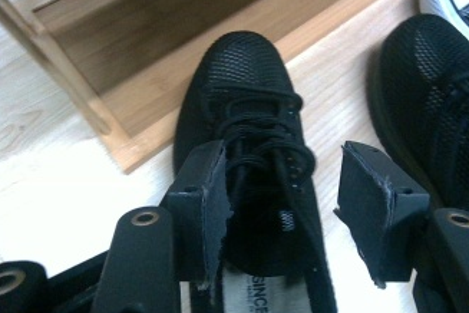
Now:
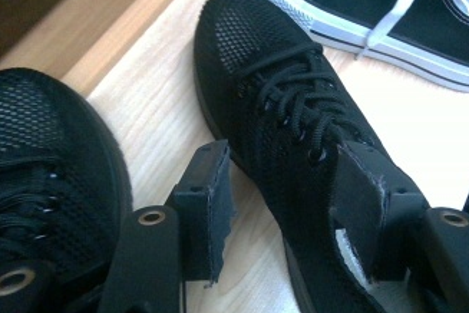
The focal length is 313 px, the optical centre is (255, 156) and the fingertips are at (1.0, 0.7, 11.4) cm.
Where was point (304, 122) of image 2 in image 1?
out of view
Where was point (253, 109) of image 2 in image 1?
[455, 109]
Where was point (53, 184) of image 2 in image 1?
[289, 119]
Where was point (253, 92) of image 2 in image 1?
[459, 95]
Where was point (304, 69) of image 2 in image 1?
out of view
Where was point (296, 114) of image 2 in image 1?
out of view
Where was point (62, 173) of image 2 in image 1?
[295, 112]
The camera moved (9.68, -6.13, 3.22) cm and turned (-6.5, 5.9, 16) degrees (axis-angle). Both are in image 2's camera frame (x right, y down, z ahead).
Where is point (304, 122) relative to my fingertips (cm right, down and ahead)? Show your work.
Match in image 1: out of view, so can't triangulate
Estimated depth ≈ 14.6 cm
Right of the camera = (x − centre x) × depth / focal length = (304 − 255) × 14.6 / 313 = 2.3 cm
Down from the camera = (y − centre y) × depth / focal length = (122 − 156) × 14.6 / 313 = -1.6 cm
From the fingertips = (right, down, depth) − fingertips = (2.3, -1.6, 14.6) − (1.0, 0.7, 11.4) = (1.3, -2.3, 3.2) cm
If I closed now, would that point be between the fingertips? no
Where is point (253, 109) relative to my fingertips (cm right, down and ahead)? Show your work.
Match in image 1: (455, 109)
Lens distortion: small
Corrected for the turn = (455, 109) rotated by (6.5, -5.9, -16) degrees = (394, 28)
Disparity in x = 394 − 253 = 141 px
Pixels from centre = 394 − 255 = 139 px
Depth = (focal length × move right − pixels from centre × move ahead) / disparity = (313 × 9.68 − 139 × 3.22) / 141 = (3029.84 − 447.58) / 141 = 2582.26 / 141 = 18.3 cm
Right of the camera = (x − centre x) × depth / focal length = (253 − 255) × 18.3 / 313 = -0.1 cm
Down from the camera = (y − centre y) × depth / focal length = (109 − 156) × 18.3 / 313 = -2.7 cm
From the fingertips = (right, down, depth) − fingertips = (-0.1, -2.7, 18.3) − (1.0, 0.7, 11.4) = (-1.1, -3.4, 6.9) cm
If I closed now, would that point be between the fingertips? no
